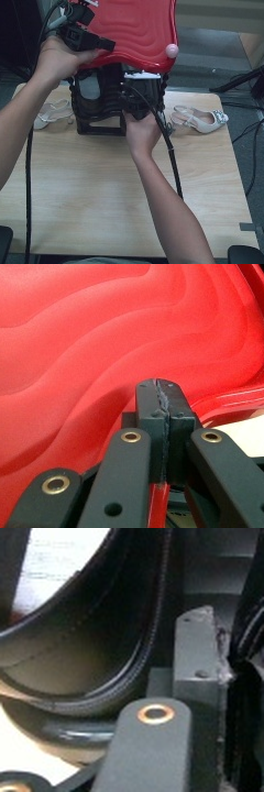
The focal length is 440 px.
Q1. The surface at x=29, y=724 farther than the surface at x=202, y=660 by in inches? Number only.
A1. 5.0

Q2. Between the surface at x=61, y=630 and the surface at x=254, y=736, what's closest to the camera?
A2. surface at x=254, y=736

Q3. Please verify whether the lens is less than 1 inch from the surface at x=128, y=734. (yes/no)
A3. No.

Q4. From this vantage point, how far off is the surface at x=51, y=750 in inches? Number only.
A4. 8.3

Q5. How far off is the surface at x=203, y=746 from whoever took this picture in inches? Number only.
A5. 3.2

